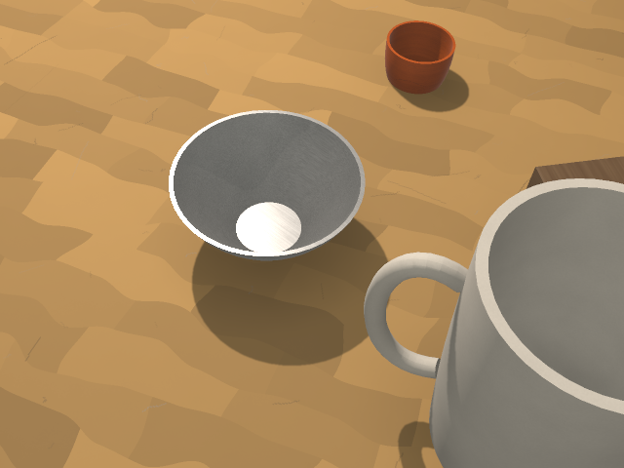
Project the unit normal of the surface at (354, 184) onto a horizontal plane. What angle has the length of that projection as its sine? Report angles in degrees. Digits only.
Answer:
63
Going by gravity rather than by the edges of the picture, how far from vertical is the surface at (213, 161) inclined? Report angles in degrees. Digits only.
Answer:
34
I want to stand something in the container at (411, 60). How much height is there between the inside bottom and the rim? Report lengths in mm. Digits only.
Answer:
27
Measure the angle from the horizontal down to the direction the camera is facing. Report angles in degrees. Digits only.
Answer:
52
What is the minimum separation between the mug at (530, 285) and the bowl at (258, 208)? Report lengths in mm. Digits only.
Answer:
51
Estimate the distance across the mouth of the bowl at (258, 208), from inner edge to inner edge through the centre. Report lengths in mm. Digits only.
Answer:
102
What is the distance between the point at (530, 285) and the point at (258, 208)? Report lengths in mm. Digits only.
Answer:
174
